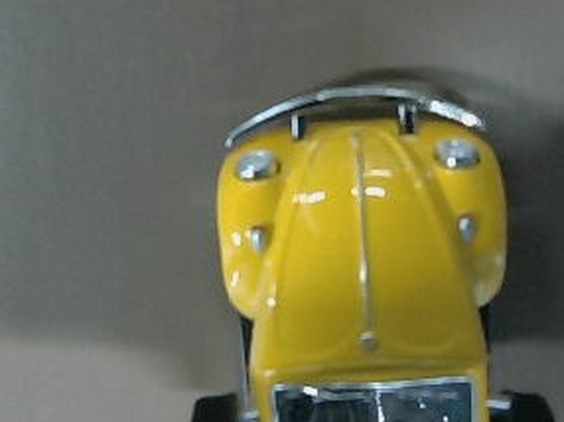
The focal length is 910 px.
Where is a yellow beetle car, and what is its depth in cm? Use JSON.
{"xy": [365, 302], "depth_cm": 13.5}
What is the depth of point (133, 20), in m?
0.16
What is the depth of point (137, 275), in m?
0.17
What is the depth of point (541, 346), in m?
0.18
